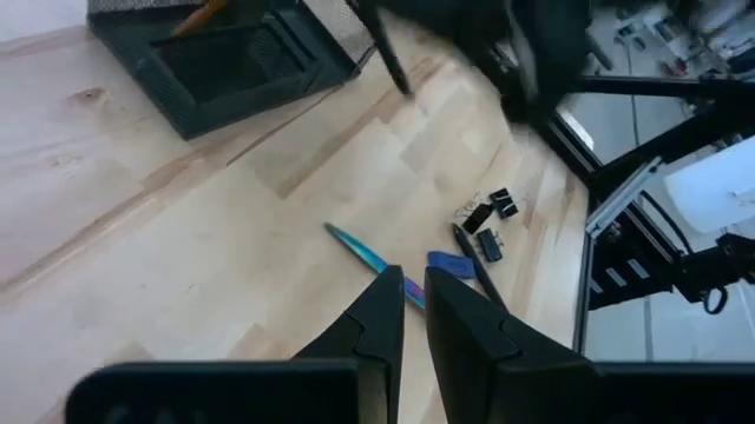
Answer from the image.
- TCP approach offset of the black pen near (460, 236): 24.9 cm
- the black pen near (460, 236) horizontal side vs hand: Right
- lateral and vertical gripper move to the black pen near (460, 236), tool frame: Right by 6.7 cm, down by 9.1 cm
